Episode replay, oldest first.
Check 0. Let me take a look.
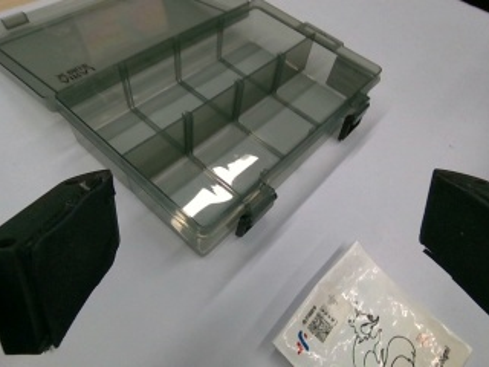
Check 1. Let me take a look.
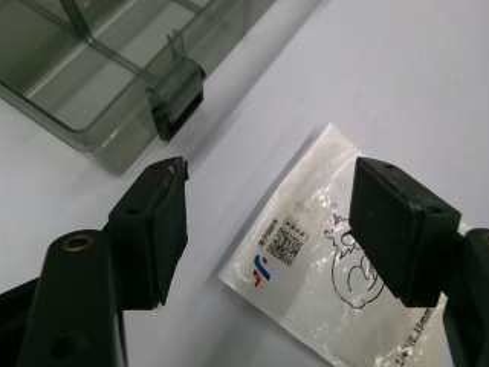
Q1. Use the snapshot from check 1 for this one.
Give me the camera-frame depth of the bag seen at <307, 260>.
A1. 12.9 cm

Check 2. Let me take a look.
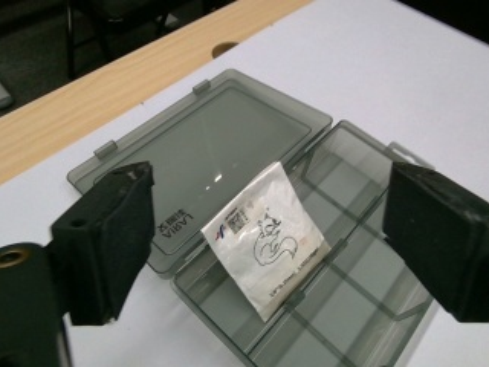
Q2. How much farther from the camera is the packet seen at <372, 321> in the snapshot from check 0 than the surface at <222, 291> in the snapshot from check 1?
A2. 5.8 cm

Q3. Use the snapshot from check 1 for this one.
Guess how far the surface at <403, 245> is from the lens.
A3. 7.3 cm

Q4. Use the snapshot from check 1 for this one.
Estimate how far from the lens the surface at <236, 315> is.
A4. 12.2 cm

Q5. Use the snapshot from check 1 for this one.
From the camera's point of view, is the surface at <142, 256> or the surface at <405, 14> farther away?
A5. The surface at <405, 14>

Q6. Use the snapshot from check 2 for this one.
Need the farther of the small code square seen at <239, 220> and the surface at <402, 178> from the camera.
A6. The small code square seen at <239, 220>

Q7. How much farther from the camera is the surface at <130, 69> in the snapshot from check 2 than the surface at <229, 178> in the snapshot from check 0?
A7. 16.0 cm

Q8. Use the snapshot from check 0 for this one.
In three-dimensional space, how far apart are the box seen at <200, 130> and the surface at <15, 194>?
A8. 12.1 cm

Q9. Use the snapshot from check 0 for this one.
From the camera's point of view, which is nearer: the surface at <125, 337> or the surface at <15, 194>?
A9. The surface at <125, 337>

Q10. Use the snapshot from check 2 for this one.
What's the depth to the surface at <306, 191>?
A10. 28.9 cm

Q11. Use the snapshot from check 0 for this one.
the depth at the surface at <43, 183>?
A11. 21.0 cm

